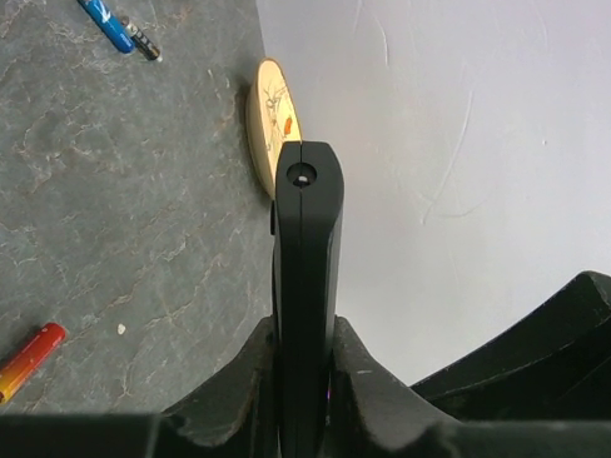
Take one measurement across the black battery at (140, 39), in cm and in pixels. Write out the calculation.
Real size ~ 3.9 cm
Edges: (121, 18), (160, 61)
Apparent size = sqrt((160 - 121)**2 + (61 - 18)**2) = 58 px
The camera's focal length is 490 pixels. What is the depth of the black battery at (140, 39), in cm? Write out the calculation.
Distance = focal length * real size / apparent size = 490 * 3.9 / 58 = 32.9 cm
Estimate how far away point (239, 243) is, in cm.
49.3
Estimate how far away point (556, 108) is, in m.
0.668
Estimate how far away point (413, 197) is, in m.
0.727
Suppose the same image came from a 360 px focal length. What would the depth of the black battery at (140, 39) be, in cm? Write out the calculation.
Distance = focal length * real size / apparent size = 360 * 3.9 / 58 = 24.2 cm
